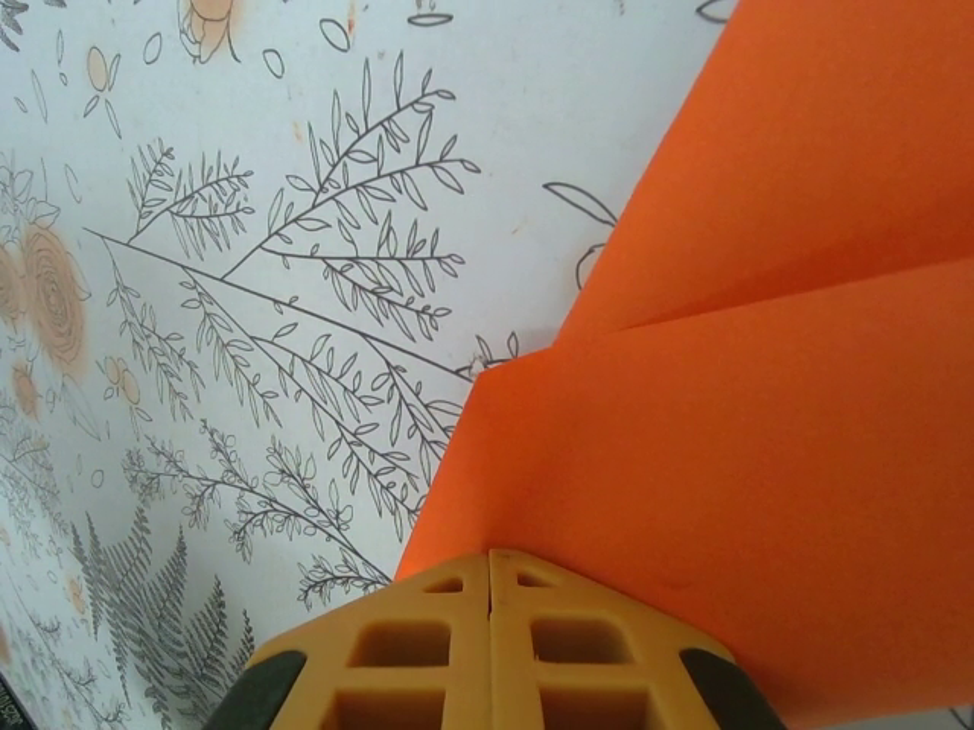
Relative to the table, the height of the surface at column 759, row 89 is 0.0 centimeters.
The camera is 6.8 centimeters above the table.
